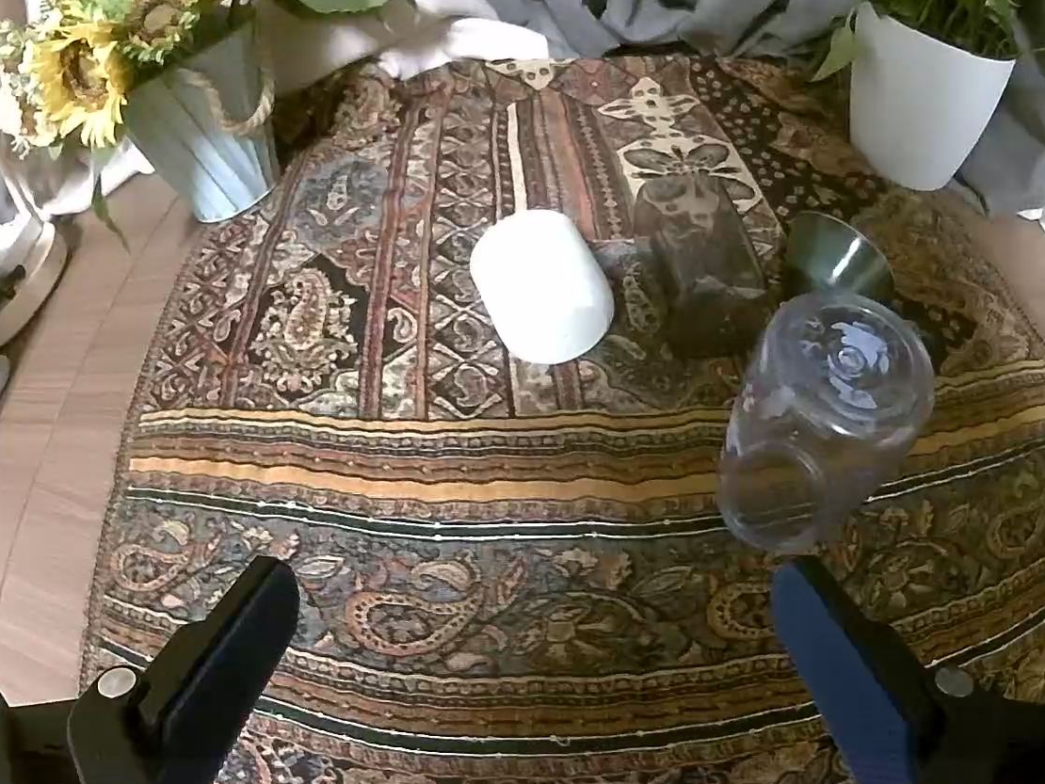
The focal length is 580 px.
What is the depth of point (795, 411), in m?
0.167
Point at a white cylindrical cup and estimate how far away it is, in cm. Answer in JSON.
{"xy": [542, 299], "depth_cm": 28.6}
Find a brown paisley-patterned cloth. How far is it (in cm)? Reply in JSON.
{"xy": [542, 511], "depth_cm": 27.9}
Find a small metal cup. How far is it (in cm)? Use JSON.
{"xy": [839, 262], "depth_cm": 28.9}
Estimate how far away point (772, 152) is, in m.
0.436
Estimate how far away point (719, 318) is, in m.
0.290
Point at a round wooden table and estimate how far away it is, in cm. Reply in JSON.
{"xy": [72, 360], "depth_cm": 38.2}
